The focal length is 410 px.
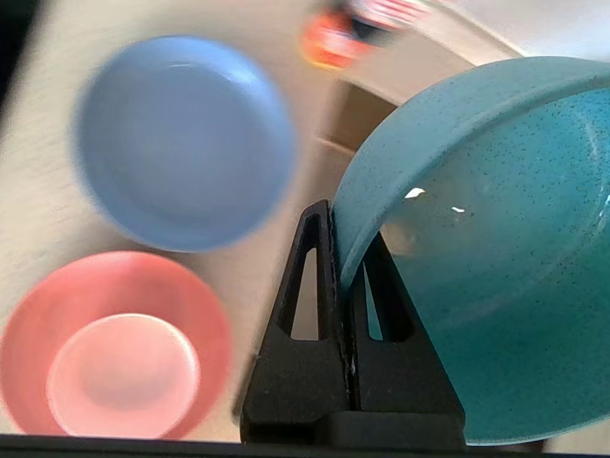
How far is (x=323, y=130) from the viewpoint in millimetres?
460

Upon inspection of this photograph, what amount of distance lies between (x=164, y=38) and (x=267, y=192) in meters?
0.17

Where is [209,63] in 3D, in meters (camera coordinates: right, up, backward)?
(-0.093, 0.160, -0.404)

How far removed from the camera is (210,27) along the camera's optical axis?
0.41m

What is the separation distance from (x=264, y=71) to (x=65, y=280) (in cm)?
27.6

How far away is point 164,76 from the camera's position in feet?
1.28

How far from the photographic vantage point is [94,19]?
0.36 m

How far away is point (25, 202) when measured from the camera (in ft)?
1.16

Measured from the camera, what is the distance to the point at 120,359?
1.198ft

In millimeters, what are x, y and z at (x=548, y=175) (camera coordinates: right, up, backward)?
(86, 19, -149)

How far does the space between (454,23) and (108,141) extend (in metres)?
0.41

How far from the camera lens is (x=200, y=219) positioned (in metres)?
0.40

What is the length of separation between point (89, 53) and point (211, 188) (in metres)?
0.16

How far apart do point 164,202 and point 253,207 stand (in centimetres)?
8.6

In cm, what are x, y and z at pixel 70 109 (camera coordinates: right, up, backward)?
(-20.8, 10.6, -36.2)

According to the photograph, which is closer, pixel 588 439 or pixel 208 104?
pixel 208 104

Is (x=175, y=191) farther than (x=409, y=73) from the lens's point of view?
No

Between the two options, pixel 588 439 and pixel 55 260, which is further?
pixel 588 439

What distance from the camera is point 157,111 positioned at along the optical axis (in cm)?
38.8

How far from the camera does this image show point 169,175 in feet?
1.29

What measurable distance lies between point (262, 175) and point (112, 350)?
0.21 meters
